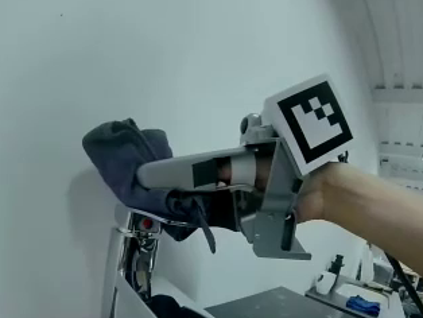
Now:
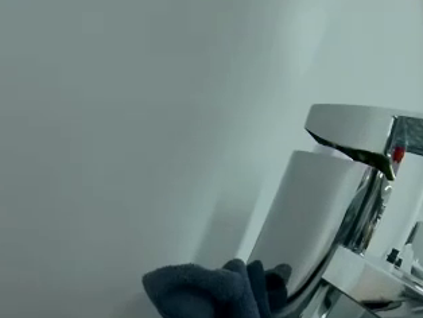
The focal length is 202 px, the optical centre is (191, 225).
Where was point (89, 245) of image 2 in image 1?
[31, 280]
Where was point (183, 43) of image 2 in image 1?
[60, 178]
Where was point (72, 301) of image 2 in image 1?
[25, 311]
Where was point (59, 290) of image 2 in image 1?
[18, 304]
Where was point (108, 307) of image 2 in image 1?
[45, 315]
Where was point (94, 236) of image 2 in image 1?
[33, 275]
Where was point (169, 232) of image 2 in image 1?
[72, 270]
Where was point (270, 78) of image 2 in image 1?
hidden
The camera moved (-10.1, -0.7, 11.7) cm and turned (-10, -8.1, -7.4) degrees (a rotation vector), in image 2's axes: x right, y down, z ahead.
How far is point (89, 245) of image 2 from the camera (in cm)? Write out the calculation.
Match in image 1: (31, 280)
Lens distortion: too large to triangulate
Estimated depth ~ 10.8 cm
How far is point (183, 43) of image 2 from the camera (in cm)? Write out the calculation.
Match in image 1: (60, 178)
Lens distortion: too large to triangulate
Estimated depth ~ 8.5 cm
